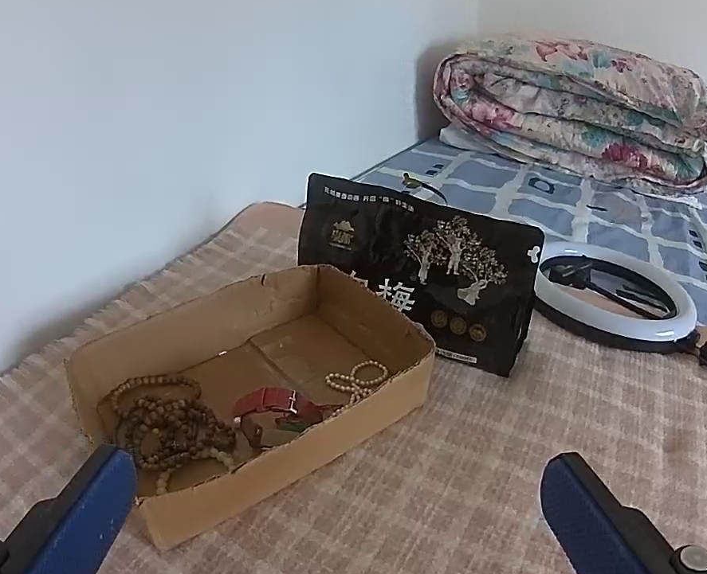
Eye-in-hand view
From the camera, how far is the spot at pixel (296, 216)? approximately 70.6 centimeters
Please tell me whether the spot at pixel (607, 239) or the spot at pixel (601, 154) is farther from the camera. the spot at pixel (601, 154)
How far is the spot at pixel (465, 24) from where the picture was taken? approximately 134.6 centimeters
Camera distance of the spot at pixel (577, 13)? approximately 127.3 centimeters
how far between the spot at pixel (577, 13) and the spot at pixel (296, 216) approximately 124.7 centimeters
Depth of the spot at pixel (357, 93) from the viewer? approximately 91.6 centimeters
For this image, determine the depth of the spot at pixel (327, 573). approximately 27.2 centimeters
